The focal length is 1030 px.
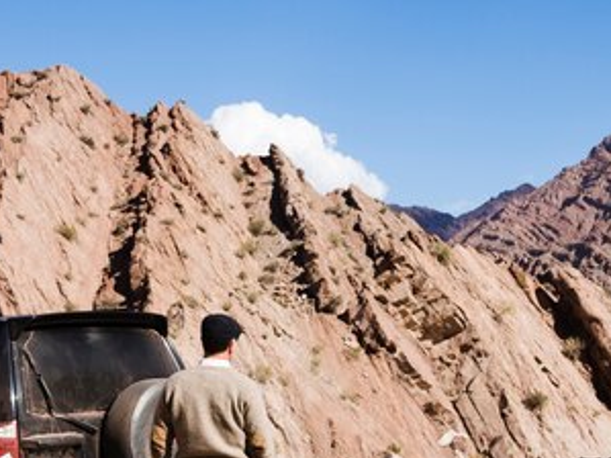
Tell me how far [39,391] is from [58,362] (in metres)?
0.29

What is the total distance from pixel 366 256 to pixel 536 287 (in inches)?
332

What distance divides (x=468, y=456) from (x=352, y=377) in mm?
4465

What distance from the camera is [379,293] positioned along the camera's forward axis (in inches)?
1416

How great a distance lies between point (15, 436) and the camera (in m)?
6.84

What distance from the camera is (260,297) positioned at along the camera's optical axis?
33.0m

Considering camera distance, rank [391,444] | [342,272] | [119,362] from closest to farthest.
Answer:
1. [119,362]
2. [391,444]
3. [342,272]

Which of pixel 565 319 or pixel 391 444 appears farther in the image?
pixel 565 319

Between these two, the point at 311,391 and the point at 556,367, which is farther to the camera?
the point at 556,367

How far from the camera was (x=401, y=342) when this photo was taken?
34.1m

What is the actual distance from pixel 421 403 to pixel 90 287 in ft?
36.3

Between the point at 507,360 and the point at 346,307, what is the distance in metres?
6.17

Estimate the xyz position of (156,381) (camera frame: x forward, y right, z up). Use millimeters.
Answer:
(7361, -1052, -1080)

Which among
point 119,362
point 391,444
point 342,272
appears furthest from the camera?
point 342,272

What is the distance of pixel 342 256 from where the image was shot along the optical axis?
121 feet

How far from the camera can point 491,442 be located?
107ft

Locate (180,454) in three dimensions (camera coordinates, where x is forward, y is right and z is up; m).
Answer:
(6.07, -0.73, -1.33)

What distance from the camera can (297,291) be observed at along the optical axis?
34.3 m

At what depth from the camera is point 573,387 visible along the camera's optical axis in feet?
120

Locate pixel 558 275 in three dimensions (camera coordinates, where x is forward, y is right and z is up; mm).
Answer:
(41671, 10387, -1873)

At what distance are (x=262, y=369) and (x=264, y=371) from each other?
0.10m

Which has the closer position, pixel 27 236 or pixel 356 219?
pixel 27 236

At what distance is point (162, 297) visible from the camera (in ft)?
102
